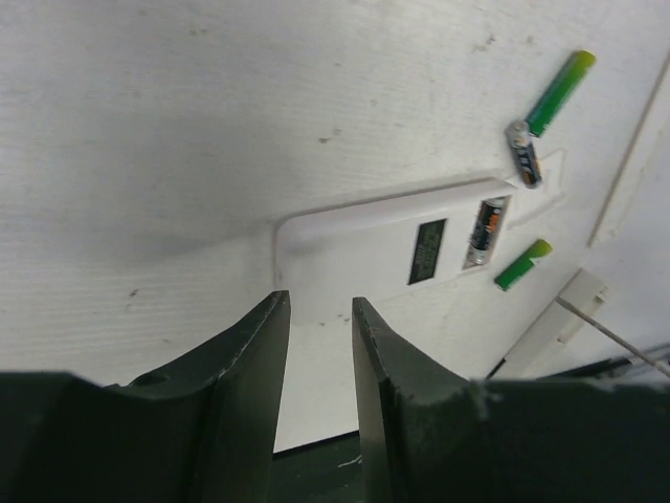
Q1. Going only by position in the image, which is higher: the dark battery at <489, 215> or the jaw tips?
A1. The dark battery at <489, 215>

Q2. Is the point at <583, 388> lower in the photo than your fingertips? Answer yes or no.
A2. Yes

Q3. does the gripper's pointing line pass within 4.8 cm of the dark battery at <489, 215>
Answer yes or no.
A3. No

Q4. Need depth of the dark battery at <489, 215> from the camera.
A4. Approximately 21.6 cm

